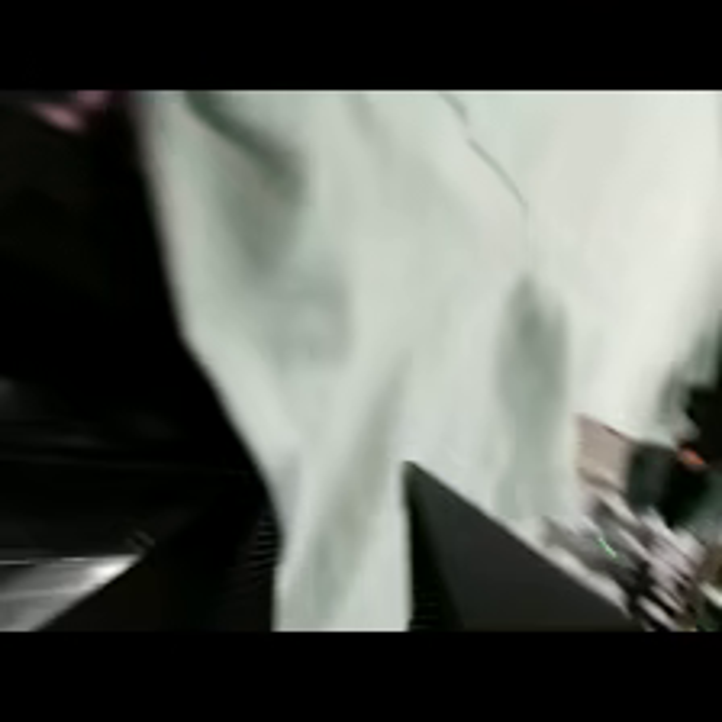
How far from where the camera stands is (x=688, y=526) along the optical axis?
2.825 feet

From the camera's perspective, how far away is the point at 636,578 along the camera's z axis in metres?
1.004

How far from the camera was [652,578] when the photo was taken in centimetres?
108.2
